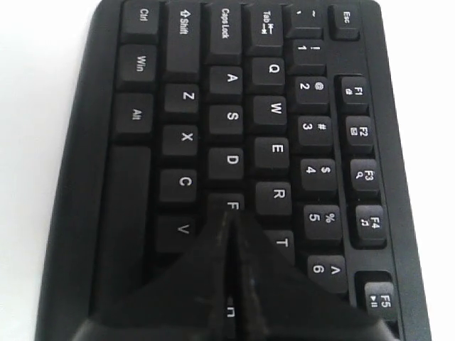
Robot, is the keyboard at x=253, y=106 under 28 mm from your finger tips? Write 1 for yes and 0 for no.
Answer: 0
